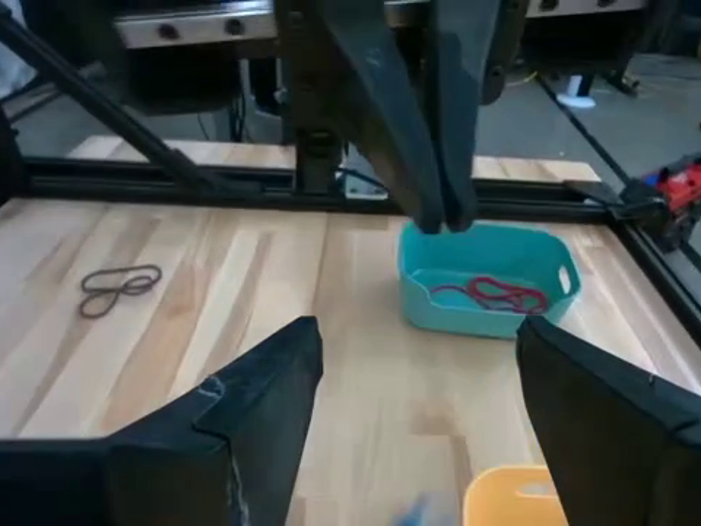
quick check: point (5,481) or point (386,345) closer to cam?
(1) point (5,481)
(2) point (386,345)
(1)

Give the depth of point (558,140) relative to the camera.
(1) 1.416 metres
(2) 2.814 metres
(2)

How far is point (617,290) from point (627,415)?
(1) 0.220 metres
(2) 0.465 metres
(2)

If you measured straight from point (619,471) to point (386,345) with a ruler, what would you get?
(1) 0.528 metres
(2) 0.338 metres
(2)

